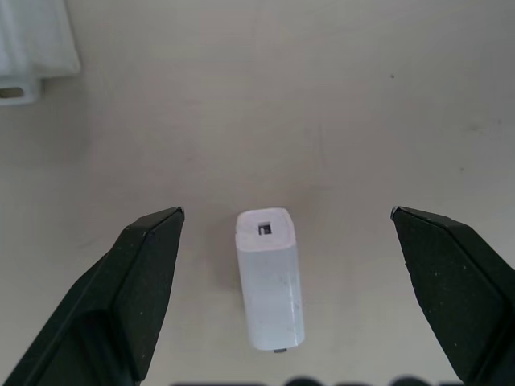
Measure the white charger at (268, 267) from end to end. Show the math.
Physical size ≈ 5.8 cm
Edges: (262, 209), (277, 352)
Apparent size = √((277 - 262)² + (352 - 209)²) = 144 px
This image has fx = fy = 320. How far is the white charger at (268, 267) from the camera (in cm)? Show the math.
Depth = focal length × physical size / apparent size = 320 × 5.8 / 144 = 12.9 cm
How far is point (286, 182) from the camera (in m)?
0.14
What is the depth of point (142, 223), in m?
0.08
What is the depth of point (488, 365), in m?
0.06
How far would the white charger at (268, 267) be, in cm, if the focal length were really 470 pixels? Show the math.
Depth = focal length × physical size / apparent size = 470 × 5.8 / 144 = 18.9 cm
